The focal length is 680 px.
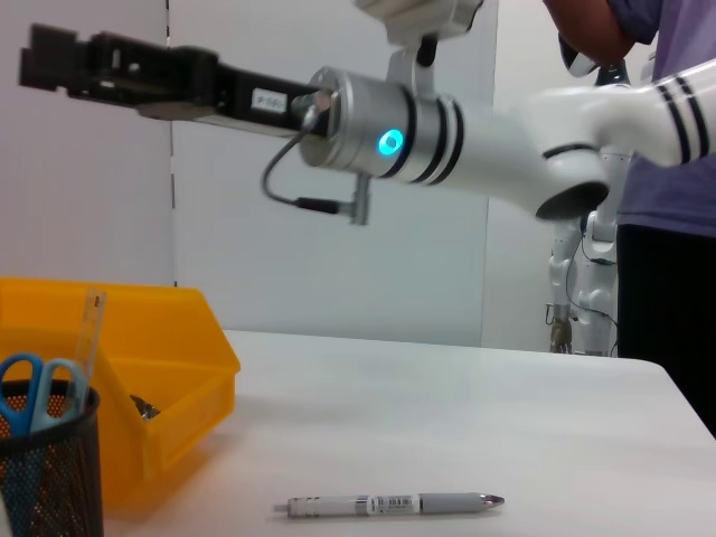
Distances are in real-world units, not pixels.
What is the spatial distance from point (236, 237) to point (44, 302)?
335mm

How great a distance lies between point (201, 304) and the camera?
0.527 meters

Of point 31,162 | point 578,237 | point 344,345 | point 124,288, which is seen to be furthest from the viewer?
point 578,237

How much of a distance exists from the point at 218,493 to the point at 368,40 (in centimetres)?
55.7

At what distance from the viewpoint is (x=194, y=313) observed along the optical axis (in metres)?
0.529

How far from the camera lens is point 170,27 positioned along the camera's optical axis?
0.842 m

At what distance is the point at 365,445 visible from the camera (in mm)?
536

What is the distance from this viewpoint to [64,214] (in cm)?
67.3

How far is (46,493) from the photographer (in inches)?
12.29

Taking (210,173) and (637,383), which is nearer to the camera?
(637,383)

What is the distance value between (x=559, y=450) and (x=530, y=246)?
6.943 feet

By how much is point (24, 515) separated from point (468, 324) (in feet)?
1.988

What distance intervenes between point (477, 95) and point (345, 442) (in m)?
0.450

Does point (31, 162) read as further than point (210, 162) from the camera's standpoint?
No

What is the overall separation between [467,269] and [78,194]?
44.3 cm

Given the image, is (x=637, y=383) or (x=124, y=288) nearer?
(x=124, y=288)

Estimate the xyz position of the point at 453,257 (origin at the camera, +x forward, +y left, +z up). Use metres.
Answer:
(0.828, -0.124, 0.014)

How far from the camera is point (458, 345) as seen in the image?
0.844 m

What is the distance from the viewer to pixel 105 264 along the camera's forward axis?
0.743 metres

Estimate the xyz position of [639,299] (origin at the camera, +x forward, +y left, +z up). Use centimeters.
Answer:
(114.5, -47.9, -5.0)

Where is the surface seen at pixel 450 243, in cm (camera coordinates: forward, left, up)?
(82.6, -11.9, 3.1)

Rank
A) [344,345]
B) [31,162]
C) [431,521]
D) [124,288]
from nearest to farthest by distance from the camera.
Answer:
[431,521] → [124,288] → [31,162] → [344,345]

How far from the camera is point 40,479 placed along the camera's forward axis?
1.014 ft
